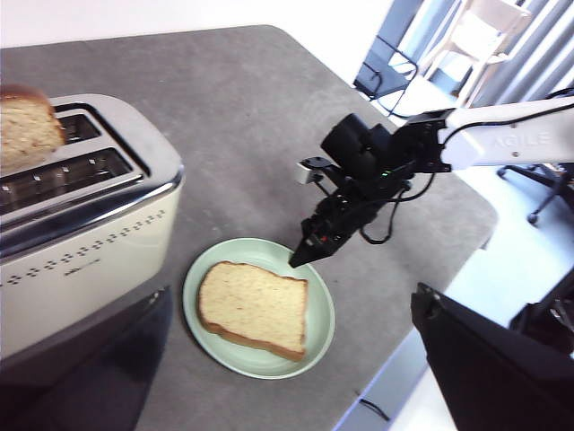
In pixel coordinates, is x of the toaster at pixel (82,233) minus x of the bread at pixel (253,306) negative or positive?
Answer: negative
Turn the image upside down: which of the bread at pixel (253,306) or the toaster at pixel (82,233) would now appear lower?
Answer: the toaster
Assuming identical actual sizes, which would cover fewer pixels: the bread at pixel (253,306) or the toaster at pixel (82,233)?
Answer: the bread
By the rule that equal-sized things look smaller with distance, which of two equal-sized objects at these positions would seem smallest, the toaster at pixel (82,233) or the bread at pixel (253,306)?
Answer: the bread
Turn the image upside down: which of the toaster at pixel (82,233) or the bread at pixel (253,306) would now appear lower?
Answer: the toaster
If this image were projected onto a see-through screen, is the toaster at pixel (82,233) on the right or left for viewers behind the screen?
Answer: right
